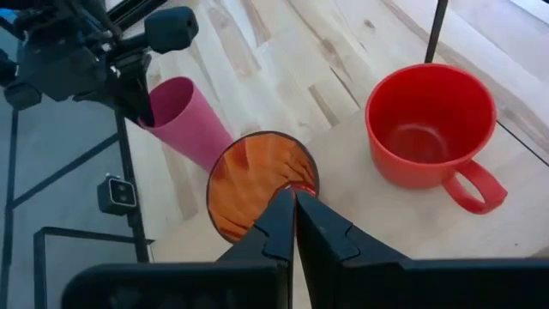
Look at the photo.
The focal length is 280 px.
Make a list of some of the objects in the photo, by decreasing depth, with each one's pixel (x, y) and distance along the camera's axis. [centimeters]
- small black camera: [116, 196], 40.7 cm
- red mug: [426, 124], 27.7 cm

